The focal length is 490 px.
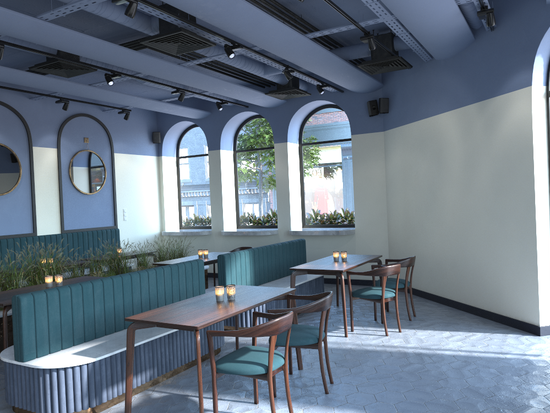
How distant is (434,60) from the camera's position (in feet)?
22.7

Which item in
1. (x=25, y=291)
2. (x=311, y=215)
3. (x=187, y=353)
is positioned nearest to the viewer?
(x=187, y=353)

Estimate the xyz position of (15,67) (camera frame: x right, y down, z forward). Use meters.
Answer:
(-4.19, -2.24, 7.86)

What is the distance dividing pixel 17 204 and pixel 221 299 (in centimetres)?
559

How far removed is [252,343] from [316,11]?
4.21 meters

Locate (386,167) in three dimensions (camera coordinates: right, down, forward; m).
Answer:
(1.92, -0.67, 8.38)

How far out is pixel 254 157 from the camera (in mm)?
10338

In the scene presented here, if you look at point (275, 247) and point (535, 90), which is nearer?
point (535, 90)

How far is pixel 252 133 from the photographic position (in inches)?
407

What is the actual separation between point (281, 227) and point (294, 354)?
466 cm

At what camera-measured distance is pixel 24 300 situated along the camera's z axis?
365cm

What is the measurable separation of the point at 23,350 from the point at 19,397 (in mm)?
399

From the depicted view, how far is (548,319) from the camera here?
5295 mm

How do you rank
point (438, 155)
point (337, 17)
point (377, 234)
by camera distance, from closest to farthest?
1. point (337, 17)
2. point (438, 155)
3. point (377, 234)

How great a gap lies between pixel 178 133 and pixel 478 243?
7.24 metres

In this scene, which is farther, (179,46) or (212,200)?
(212,200)

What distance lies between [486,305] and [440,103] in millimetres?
2767

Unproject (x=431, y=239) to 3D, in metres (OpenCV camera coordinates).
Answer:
(2.30, 0.49, 7.18)

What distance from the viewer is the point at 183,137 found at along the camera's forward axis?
11280 millimetres

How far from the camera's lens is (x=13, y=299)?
3.67m

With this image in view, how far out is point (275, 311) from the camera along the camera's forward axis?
12.7 ft

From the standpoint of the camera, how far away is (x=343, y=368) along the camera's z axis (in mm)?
4530
